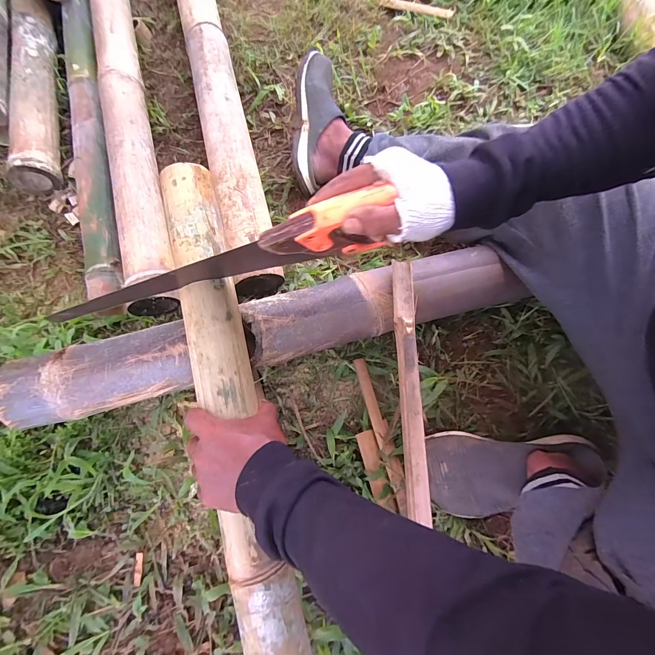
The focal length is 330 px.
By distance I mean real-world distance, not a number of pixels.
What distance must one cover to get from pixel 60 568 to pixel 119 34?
1013mm

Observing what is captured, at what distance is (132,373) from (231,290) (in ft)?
0.54

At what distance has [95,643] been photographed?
0.47 m

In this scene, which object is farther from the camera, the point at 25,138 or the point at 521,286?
the point at 25,138

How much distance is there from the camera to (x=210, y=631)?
0.47 metres

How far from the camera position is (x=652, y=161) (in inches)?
11.20

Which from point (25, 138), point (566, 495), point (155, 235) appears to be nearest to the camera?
point (566, 495)

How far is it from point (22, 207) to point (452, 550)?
0.98 meters

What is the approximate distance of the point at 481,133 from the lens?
49.3 centimetres

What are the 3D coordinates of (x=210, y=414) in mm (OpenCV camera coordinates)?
(-135, 99, 383)

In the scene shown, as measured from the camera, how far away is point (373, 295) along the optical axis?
0.46 meters

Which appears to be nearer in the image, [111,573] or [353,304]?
[353,304]

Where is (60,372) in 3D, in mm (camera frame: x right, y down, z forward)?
(-337, 57, 421)

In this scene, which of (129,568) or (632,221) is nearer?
(632,221)

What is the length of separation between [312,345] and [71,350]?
1.036 ft

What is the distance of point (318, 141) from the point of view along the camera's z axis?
60.9 cm

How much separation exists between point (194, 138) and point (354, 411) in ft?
2.24

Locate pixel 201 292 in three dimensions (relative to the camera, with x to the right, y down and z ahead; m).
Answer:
(-0.155, -0.043, 0.406)

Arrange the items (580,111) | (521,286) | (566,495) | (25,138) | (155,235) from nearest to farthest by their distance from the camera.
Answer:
1. (580,111)
2. (566,495)
3. (521,286)
4. (155,235)
5. (25,138)

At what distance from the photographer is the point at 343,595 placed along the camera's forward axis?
0.682ft

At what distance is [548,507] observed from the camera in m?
0.36

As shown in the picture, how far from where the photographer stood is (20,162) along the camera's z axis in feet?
2.08

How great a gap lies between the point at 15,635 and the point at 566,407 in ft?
2.84
